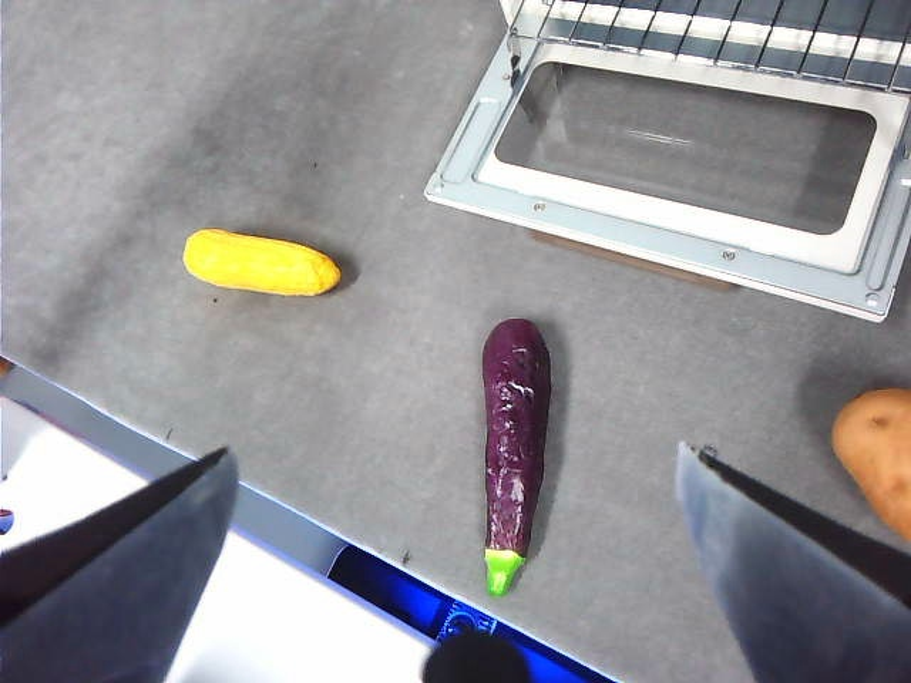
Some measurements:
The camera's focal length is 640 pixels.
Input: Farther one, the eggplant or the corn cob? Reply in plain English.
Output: It's the corn cob.
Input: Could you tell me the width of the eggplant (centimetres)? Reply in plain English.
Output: Something like 3.6 centimeters.
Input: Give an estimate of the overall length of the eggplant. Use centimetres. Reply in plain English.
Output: 15.8 centimeters or so.
